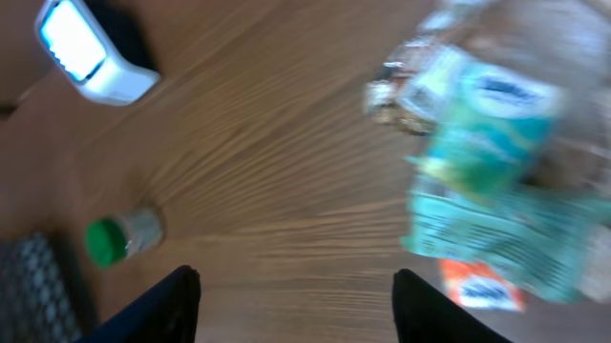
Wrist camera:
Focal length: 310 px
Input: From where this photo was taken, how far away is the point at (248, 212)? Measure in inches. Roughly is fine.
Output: I'd say 15 in.
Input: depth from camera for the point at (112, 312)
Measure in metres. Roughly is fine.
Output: 0.64 m.
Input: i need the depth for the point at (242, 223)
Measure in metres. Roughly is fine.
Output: I'd say 0.39 m.
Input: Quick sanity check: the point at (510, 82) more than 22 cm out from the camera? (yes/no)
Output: no
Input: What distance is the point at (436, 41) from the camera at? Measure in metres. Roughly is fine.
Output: Approximately 0.22 m.
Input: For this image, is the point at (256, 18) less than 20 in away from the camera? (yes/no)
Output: yes
